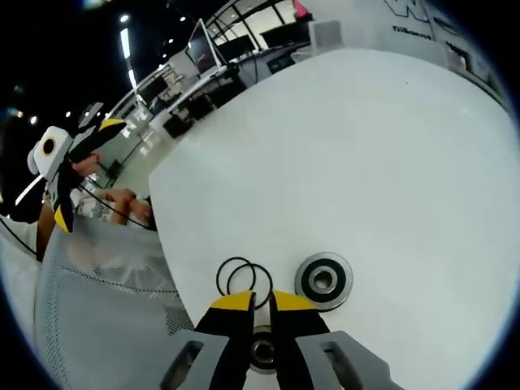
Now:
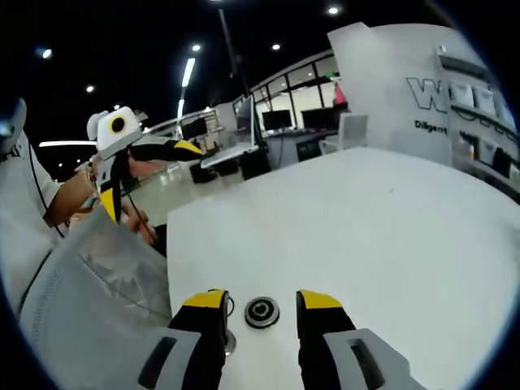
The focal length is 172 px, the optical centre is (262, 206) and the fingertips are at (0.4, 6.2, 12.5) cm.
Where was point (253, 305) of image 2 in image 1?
[309, 273]
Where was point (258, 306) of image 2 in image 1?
[319, 274]
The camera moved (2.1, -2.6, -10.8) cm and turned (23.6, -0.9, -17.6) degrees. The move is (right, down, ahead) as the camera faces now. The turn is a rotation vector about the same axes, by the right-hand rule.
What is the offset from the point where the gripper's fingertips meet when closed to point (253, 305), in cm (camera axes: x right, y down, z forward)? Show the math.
Match in image 1: (309, 273)
Lens distortion: large, but it has little effect on this depth
Without the rotation = (309, 273) rotated by (-23.6, 0.9, 17.6) degrees = (285, 395)
Shift in y = 395 - 305 = 90 px
Pixels from centre = 395 - 206 = 189 px
Depth = (focal length * move down - pixels from centre * move ahead) / shift = (172 * (-2.6) - 189 * (-10.8)) / 90 = (-447.2 - (-2041.2)) / 90 = 1594 / 90 = 17.7 cm
Right of the camera ≈ -1.0 cm
Down from the camera ≈ 11.6 cm
From the fingertips = (right, down, depth) - fingertips = (-1.0, 11.6, 17.7) - (0.4, 6.2, 12.5) = (-1.4, 5.4, 5.2) cm
Between the fingers? no
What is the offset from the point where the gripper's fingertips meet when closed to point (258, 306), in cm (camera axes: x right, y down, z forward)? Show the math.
Match in image 1: (319, 274)
Lens distortion: large, but it has little effect on this depth
Without the rotation = (319, 274) rotated by (-23.6, 0.9, 17.6) degrees = (297, 401)
Shift in y = 401 - 306 = 95 px
Pixels from centre = 401 - 206 = 195 px
Depth = (focal length * move down - pixels from centre * move ahead) / shift = (172 * (-2.6) - 195 * (-10.8)) / 95 = (-447.2 - (-2106)) / 95 = 1658.8 / 95 = 17.5 cm
Right of the camera ≈ -0.4 cm
Down from the camera ≈ 11.6 cm
From the fingertips = (right, down, depth) - fingertips = (-0.4, 11.6, 17.5) - (0.4, 6.2, 12.5) = (-0.8, 5.4, 5.0) cm
Between the fingers? no
